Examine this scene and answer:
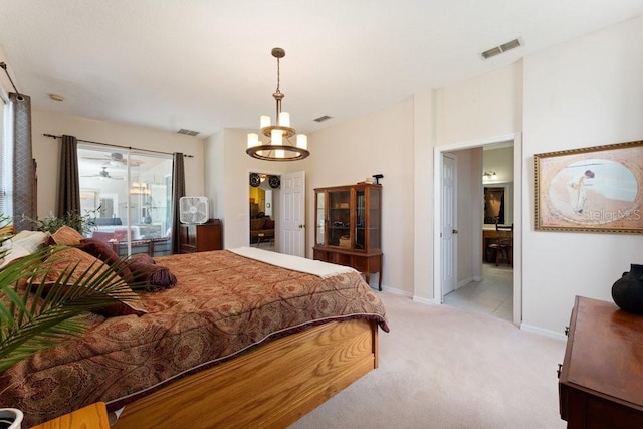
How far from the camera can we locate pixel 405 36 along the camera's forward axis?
8.18ft

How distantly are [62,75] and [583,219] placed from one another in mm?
5510

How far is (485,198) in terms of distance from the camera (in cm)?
701

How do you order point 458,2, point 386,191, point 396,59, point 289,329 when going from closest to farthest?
point 289,329, point 458,2, point 396,59, point 386,191

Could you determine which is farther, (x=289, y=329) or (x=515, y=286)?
(x=515, y=286)

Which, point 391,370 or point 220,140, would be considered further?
point 220,140

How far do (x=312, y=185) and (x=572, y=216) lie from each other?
12.6 feet

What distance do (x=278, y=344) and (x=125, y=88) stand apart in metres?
3.68

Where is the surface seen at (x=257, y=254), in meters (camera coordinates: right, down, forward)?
(-0.65, 0.41, 2.85)

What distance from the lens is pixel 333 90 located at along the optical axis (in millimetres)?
3600

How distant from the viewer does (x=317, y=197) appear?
4867mm

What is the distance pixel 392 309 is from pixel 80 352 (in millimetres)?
3019

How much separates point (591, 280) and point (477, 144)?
67.3 inches

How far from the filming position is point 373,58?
9.34 feet

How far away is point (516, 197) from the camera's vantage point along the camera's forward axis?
2924mm

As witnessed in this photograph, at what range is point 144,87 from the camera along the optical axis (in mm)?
3449

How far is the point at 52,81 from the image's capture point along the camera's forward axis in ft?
10.7

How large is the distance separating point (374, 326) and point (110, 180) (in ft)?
17.0

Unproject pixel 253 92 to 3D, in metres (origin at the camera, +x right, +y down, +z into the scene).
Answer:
(-0.87, -1.57, 3.61)

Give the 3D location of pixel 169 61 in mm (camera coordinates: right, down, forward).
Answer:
(-1558, -1563, 2869)

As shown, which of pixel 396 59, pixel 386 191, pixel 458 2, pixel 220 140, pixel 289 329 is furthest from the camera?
pixel 220 140

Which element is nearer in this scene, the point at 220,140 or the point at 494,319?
the point at 494,319

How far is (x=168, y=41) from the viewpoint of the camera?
8.29ft
